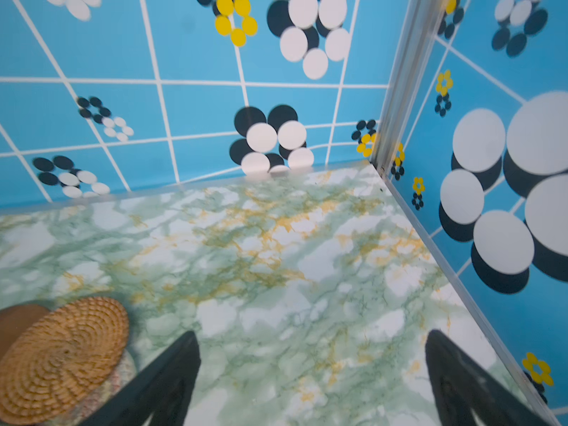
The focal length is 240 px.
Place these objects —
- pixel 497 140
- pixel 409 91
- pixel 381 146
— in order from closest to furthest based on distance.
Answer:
pixel 497 140
pixel 409 91
pixel 381 146

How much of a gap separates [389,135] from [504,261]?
28.6 centimetres

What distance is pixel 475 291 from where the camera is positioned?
33.9cm

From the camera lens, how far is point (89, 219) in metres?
0.395

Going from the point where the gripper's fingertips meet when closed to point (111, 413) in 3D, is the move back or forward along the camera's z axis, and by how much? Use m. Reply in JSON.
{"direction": "back", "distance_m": 0.031}

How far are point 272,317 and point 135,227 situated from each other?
0.250 m

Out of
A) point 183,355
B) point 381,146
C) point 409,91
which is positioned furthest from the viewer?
point 381,146

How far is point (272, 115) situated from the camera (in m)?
0.429

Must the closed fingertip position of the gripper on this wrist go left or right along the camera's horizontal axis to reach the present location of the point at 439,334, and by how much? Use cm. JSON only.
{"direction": "right", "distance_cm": 4.7}

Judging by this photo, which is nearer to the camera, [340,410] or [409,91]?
[340,410]

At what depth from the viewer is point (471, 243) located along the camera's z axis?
33.7cm

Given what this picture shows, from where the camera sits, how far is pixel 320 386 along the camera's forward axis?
0.245 metres

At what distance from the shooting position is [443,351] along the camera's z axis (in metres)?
0.077

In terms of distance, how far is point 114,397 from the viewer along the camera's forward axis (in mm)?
69

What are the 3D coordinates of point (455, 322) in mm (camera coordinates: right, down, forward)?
(214, 127, 280)

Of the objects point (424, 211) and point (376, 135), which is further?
point (376, 135)

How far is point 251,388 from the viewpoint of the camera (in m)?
0.247

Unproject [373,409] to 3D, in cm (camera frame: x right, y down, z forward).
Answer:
(8.9, 18.1, 23.1)

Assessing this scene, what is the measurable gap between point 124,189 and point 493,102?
0.597 metres

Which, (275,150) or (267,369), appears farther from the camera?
(275,150)

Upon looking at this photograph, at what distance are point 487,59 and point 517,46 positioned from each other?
0.117ft

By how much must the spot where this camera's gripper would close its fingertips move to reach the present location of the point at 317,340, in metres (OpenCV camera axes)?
(0.030, 0.086, 0.176)

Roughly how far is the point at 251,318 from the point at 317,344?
0.266 ft

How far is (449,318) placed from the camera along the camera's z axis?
0.928ft

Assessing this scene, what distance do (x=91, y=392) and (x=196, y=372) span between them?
22.7cm

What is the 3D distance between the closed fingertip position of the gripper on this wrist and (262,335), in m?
0.201

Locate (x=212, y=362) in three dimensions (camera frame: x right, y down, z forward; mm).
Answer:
(-73, 147, 261)
